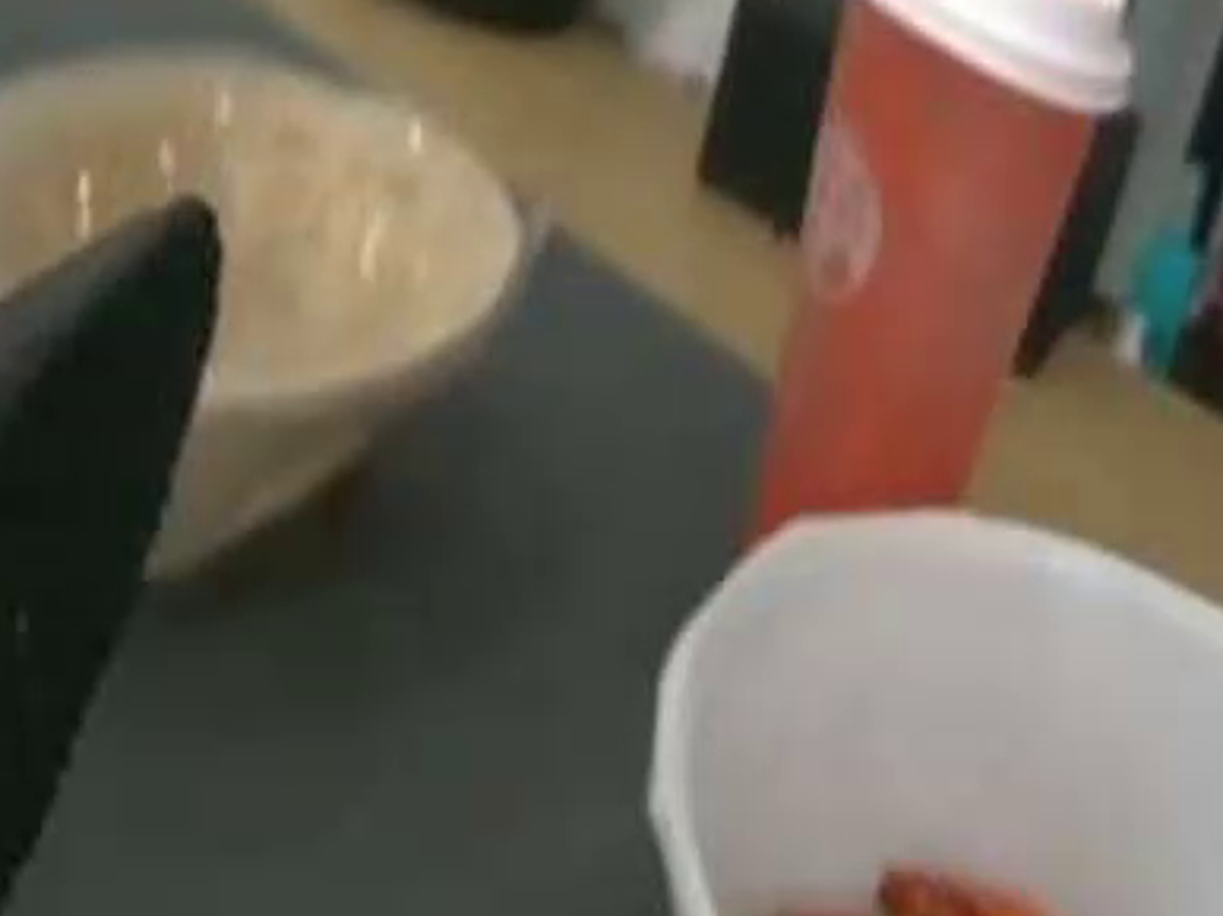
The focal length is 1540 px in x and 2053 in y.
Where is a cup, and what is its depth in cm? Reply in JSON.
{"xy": [981, 67], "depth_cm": 41.0}
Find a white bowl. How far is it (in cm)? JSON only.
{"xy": [981, 699], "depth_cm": 40.3}
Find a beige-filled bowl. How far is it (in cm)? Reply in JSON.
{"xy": [371, 241], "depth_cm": 53.2}
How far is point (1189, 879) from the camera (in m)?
0.40
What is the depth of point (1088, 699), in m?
0.41
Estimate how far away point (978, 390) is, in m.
0.45
